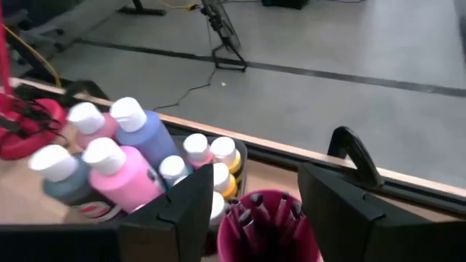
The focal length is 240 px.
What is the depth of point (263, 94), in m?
1.696
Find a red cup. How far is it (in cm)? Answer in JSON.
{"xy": [230, 248], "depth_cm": 19.0}
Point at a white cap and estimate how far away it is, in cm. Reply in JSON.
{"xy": [127, 111], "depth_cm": 23.1}
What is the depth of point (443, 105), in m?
1.417
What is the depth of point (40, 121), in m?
0.448
